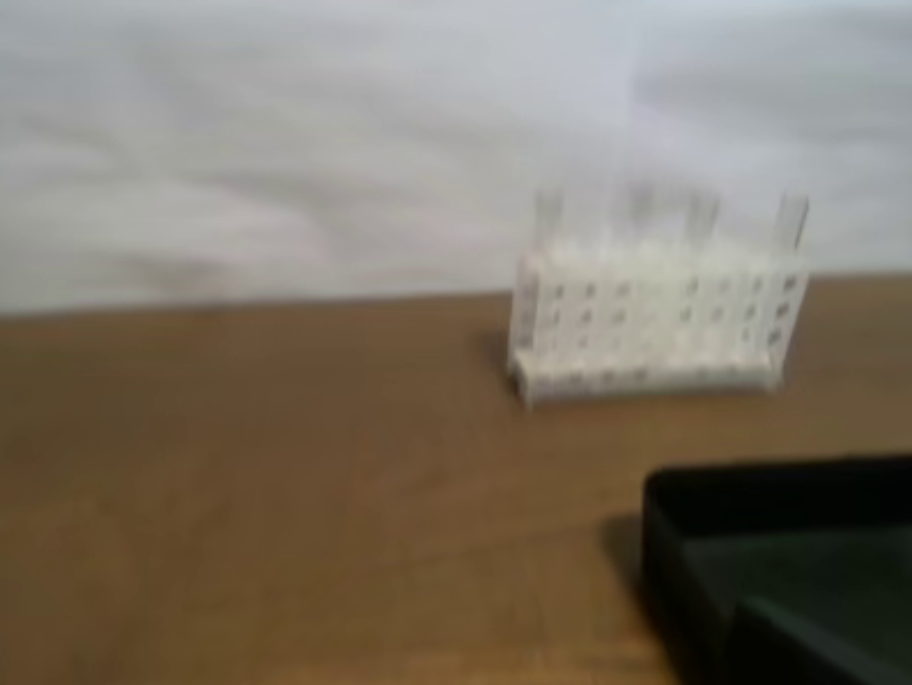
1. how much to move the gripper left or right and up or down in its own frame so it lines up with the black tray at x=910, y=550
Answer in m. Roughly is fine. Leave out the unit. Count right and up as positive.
0.26, -0.17
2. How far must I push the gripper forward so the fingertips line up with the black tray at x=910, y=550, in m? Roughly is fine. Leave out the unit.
0.23
